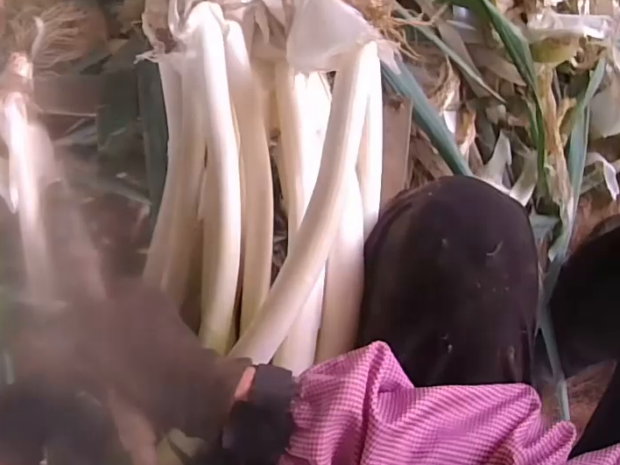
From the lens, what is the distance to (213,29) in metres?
0.354

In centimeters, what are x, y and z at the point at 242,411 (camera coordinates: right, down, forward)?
(-3.4, 10.1, 29.5)

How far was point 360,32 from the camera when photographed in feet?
1.040

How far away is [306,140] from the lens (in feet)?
1.328

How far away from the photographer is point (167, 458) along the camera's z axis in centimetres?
32.4

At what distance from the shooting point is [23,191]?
423mm

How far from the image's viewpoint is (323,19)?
32.1cm

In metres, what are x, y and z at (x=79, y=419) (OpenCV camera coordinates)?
(-0.185, 0.161, 0.405)

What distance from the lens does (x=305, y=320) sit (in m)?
0.358

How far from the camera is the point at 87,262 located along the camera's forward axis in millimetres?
342

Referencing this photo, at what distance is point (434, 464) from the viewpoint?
27.8 centimetres
